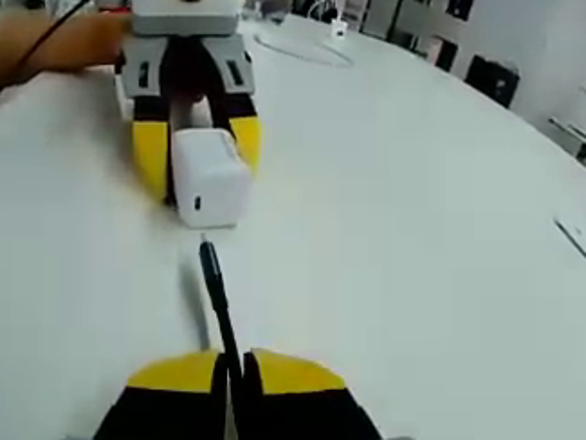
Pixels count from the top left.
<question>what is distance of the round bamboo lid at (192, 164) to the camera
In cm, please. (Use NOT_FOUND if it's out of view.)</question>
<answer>NOT_FOUND</answer>
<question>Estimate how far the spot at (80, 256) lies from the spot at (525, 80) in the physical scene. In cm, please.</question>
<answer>Approximately 310.1 centimeters</answer>
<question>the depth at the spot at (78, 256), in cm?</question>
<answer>Approximately 15.2 centimeters</answer>
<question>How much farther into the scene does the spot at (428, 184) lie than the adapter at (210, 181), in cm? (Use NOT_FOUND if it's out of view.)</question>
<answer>Approximately 15.9 centimeters</answer>
